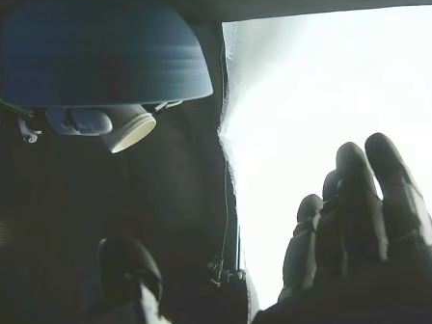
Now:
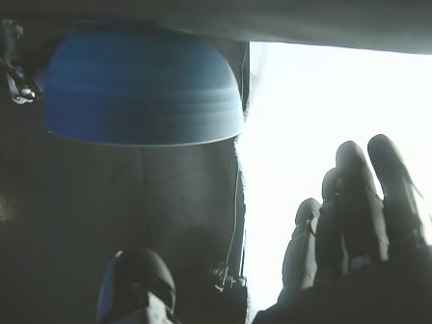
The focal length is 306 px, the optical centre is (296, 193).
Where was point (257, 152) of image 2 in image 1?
[242, 138]
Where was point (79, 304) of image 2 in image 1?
[74, 308]
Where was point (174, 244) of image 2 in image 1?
[166, 241]
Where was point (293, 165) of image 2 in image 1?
[278, 145]
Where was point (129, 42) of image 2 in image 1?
[87, 0]
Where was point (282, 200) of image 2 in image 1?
[270, 183]
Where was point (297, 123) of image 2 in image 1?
[278, 102]
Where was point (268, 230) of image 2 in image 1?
[259, 217]
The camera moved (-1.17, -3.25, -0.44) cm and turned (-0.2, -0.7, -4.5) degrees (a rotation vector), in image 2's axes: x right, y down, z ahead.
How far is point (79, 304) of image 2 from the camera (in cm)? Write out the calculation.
Match in image 1: (74, 308)
Lens distortion: too large to triangulate
Estimated depth ≈ 60.9 cm
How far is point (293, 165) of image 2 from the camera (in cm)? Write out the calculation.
Match in image 1: (278, 145)
Lens distortion: small
Without the rotation = (278, 145) rotated by (0.2, 0.7, 4.5) degrees = (286, 143)
Shift in y = 143 - 165 = -22 px
Pixels from centre = 143 - 193 = -50 px
Depth = (focal length * move down - pixels from centre * move ahead) / shift = (306 * (-3.25) - (-50) * (-0.44)) / (-22) = (-994.5 - 22) / (-22) = -1016.5 / (-22) = 46.2 cm
